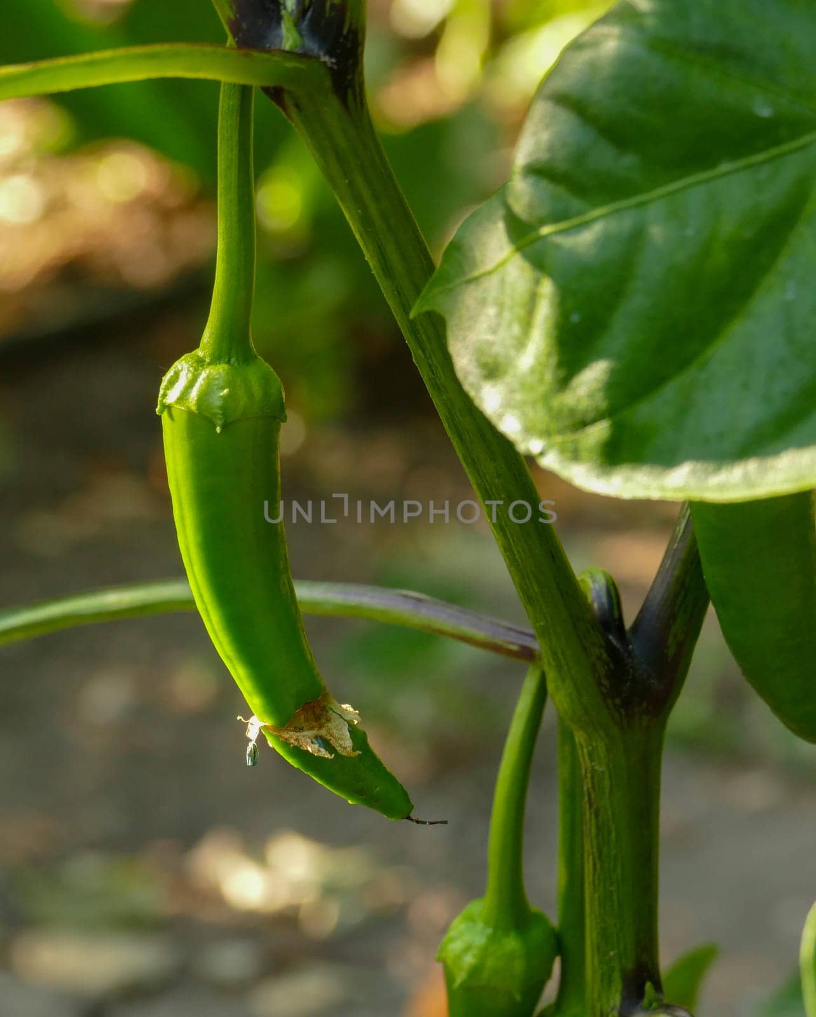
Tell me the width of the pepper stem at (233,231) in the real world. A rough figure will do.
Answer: 4 mm
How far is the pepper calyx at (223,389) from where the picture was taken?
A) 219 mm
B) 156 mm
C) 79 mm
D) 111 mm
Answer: A
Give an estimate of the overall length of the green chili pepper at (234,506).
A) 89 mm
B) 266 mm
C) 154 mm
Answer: A
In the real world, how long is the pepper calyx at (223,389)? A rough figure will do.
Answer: 15 mm
